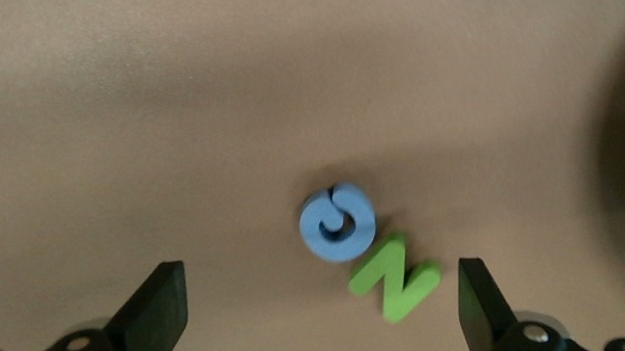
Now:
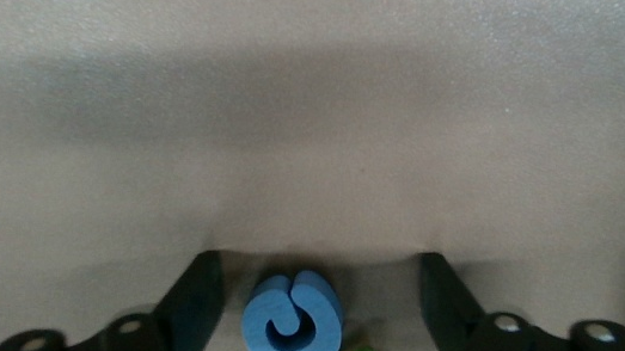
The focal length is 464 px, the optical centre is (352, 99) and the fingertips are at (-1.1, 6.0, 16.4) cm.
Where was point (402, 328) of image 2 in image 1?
[419, 211]
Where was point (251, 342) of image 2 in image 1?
[309, 239]
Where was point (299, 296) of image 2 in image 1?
[339, 201]
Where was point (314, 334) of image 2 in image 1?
[355, 227]
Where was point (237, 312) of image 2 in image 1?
[293, 219]
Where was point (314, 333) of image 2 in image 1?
[355, 226]
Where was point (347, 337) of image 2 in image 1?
[379, 223]
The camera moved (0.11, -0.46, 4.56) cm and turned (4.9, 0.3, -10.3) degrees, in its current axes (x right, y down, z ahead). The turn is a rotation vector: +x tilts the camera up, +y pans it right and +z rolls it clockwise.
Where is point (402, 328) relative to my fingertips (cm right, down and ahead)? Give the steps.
Match in image 1: (419, 211)
Lens distortion: small
Corrected for the turn = (419, 211) rotated by (-4.9, -0.3, 10.3) degrees = (393, 264)
Parallax in y = 264 - 328 = -64 px
Pixels from centre = 264 - 99 = 165 px
Depth = (focal length * move down - pixels from centre * move ahead) / parallax = (464 * (-0.46) - 165 * 4.56) / (-64) = (-213.44 - 752.4) / (-64) = -965.84 / (-64) = 15.1 cm
Right of the camera = (x - centre x) * depth / focal length = (402 - 352) * 15.1 / 464 = 1.6 cm
Down from the camera = (y - centre y) * depth / focal length = (328 - 99) * 15.1 / 464 = 7.5 cm
From the fingertips = (right, down, depth) - fingertips = (1.6, 7.5, 15.1) - (-1.1, 6.0, 16.4) = (2.7, 1.5, -1.3) cm
Between the fingers? maybe
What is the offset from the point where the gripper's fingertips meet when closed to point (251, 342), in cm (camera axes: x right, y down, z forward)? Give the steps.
Match in image 1: (309, 239)
Lens distortion: small
Corrected for the turn = (309, 239) rotated by (-4.9, -0.3, 10.3) degrees = (277, 273)
Parallax in y = 273 - 342 = -69 px
Pixels from centre = 273 - 99 = 174 px
Depth = (focal length * move down - pixels from centre * move ahead) / parallax = (464 * (-0.46) - 174 * 4.56) / (-69) = (-213.44 - 793.44) / (-69) = -1006.88 / (-69) = 14.6 cm
Right of the camera = (x - centre x) * depth / focal length = (251 - 352) * 14.6 / 464 = -3.2 cm
Down from the camera = (y - centre y) * depth / focal length = (342 - 99) * 14.6 / 464 = 7.6 cm
From the fingertips = (right, down, depth) - fingertips = (-3.2, 7.6, 14.6) - (-1.1, 6.0, 16.4) = (-2.1, 1.6, -1.8) cm
Between the fingers? maybe
